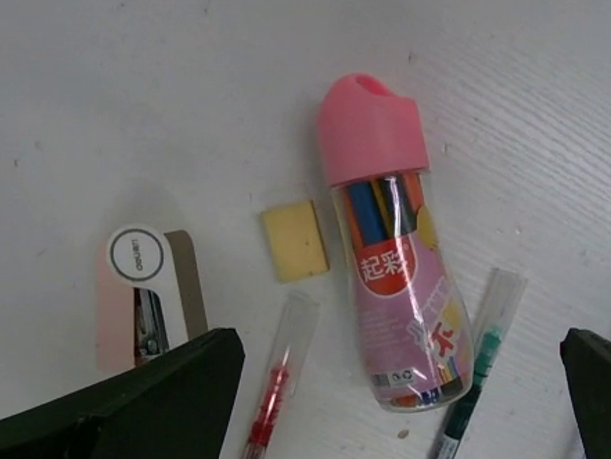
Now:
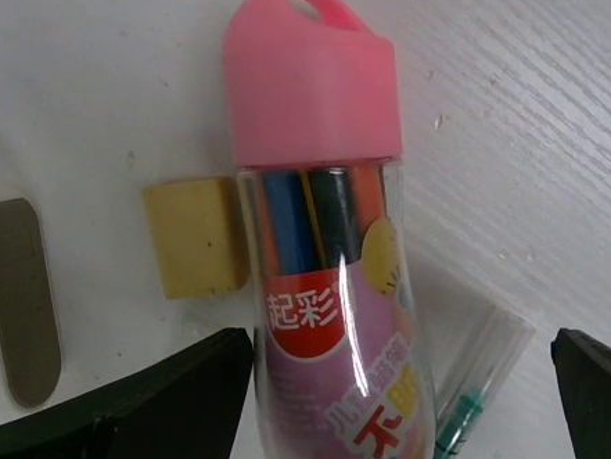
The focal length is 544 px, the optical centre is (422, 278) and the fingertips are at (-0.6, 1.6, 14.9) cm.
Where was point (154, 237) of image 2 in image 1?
[271, 242]
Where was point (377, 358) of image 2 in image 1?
[433, 291]
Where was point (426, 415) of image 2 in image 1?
[463, 331]
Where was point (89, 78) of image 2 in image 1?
[222, 150]
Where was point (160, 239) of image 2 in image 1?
[275, 243]
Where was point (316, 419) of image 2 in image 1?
[400, 334]
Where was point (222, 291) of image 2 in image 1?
[317, 274]
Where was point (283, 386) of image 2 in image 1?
[374, 318]
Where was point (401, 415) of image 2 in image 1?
[452, 329]
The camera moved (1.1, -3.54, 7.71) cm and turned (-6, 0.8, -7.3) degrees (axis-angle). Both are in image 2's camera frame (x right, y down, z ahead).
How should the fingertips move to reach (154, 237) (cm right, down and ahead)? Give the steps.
Match in image 1: (271, 242)
Lens distortion: small
With the camera's turn undone = (271, 242) rotated by (6, -0.8, 7.3) degrees = (270, 164)
Disparity in x = 270 - 154 = 116 px
Pixels from centre = 270 - 422 = -152 px
Depth = (focal length · move right - pixels from centre · move ahead) / disparity = (544 · 1.1 - (-152) · 7.71) / 116 = (598.4 - (-1171.92)) / 116 = 1770.32 / 116 = 15.3 cm
Right of the camera = (x - centre x) · depth / focal length = (154 - 422) · 15.3 / 544 = -7.5 cm
Down from the camera = (y - centre y) · depth / focal length = (237 - 278) · 15.3 / 544 = -1.2 cm
Offset = (right, down, depth) - fingertips = (-7.5, -1.2, 15.3) - (-0.6, 1.6, 14.9) = (-6.9, -2.8, 0.4) cm
Between the fingers? no
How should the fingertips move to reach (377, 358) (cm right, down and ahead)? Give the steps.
Match in image 1: (433, 291)
Lens distortion: small
With the camera's turn undone = (433, 291) rotated by (6, -0.8, 7.3) degrees = (427, 235)
Disparity in y = 235 - 358 = -123 px
Pixels from centre = 235 - 278 = -43 px
Depth = (focal length · move down - pixels from centre · move ahead) / disparity = (544 · (-3.54) - (-43) · 7.71) / (-123) = (-1925.76 - (-331.53)) / (-123) = -1594.23 / (-123) = 13.0 cm
Right of the camera = (x - centre x) · depth / focal length = (377 - 422) · 13.0 / 544 = -1.1 cm
Down from the camera = (y - centre y) · depth / focal length = (358 - 278) · 13.0 / 544 = 1.9 cm
Offset = (right, down, depth) - fingertips = (-1.1, 1.9, 13.0) - (-0.6, 1.6, 14.9) = (-0.5, 0.3, -1.9) cm
Between the fingers? maybe
